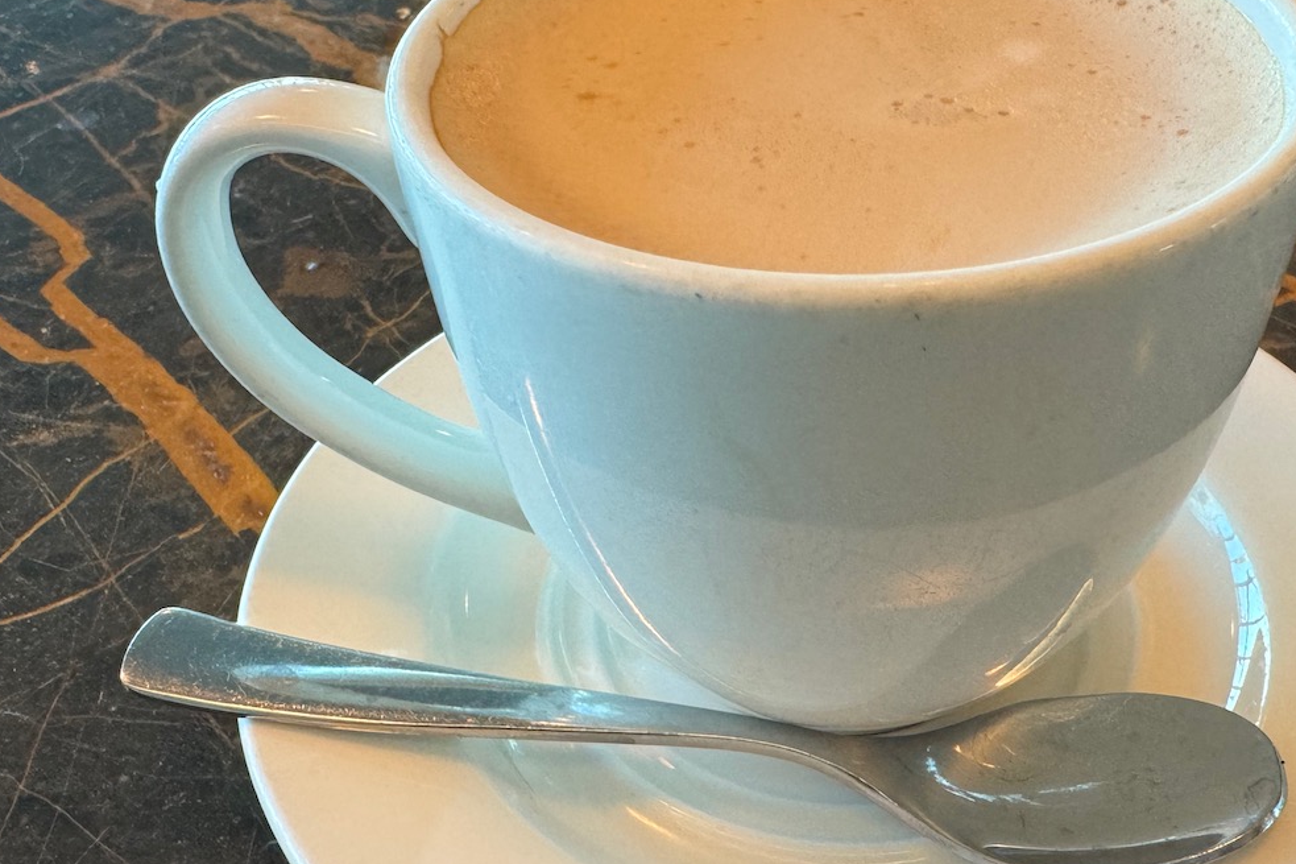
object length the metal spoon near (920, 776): 5.2 inches
